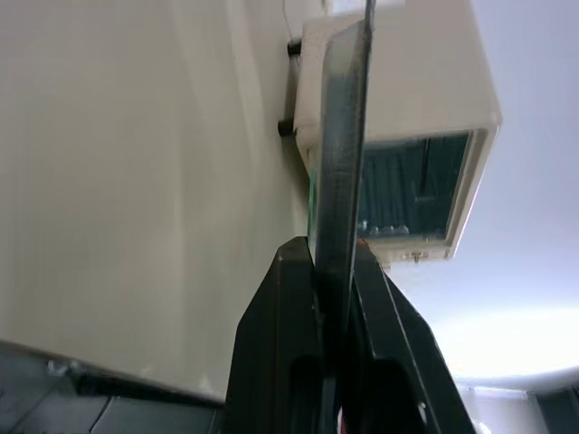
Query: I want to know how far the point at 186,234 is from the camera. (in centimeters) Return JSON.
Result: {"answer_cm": 16.4}
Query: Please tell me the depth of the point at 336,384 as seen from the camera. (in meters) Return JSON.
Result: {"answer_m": 0.062}
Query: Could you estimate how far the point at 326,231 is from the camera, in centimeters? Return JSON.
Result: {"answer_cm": 6.4}
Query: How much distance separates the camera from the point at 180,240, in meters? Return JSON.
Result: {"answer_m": 0.159}
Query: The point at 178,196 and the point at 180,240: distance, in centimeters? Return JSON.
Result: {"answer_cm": 1.9}
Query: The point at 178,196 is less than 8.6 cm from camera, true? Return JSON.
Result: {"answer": false}
